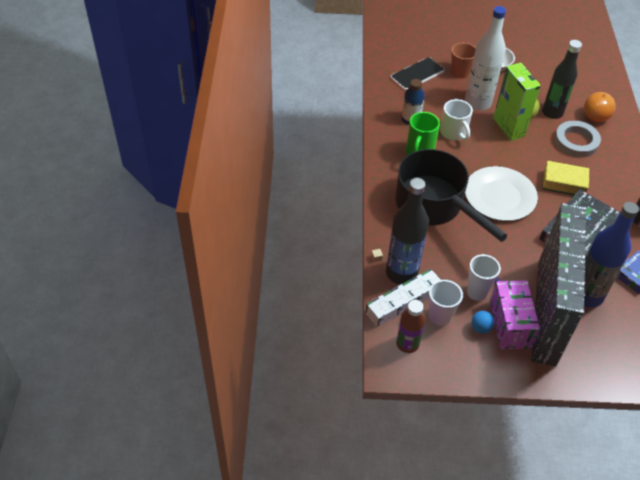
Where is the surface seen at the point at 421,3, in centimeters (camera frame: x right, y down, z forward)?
(31.9, -74.3, 252.9)

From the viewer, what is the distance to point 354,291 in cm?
284.4

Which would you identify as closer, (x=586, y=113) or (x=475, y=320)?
(x=475, y=320)

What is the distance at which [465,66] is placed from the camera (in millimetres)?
2263

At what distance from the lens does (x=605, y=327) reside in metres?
1.79

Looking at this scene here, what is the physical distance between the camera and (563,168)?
6.686 ft

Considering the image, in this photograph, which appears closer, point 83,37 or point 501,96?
point 501,96

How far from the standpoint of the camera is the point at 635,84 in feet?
11.79

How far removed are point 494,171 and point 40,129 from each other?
6.716 feet

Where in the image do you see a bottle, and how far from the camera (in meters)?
[608,256], 1.678 meters

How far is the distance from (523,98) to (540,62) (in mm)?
389

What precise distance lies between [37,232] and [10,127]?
0.60 m

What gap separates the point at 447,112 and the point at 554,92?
289 millimetres

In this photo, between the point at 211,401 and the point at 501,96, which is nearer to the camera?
the point at 211,401

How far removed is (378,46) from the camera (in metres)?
2.39

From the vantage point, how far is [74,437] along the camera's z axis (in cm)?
247.2

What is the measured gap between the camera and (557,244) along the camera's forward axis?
5.528 feet

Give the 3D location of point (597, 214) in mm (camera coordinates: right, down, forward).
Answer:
(672, -62, 1948)
